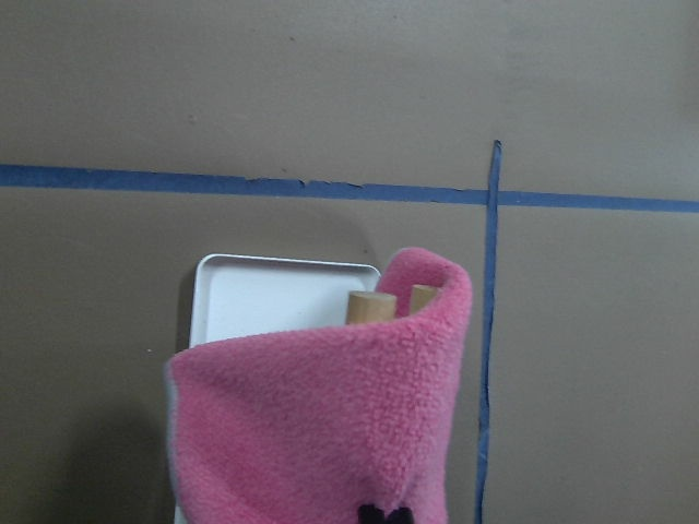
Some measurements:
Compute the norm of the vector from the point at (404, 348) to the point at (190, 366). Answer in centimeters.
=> ~9.5 centimeters
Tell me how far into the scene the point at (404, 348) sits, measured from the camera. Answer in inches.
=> ~5.9 inches
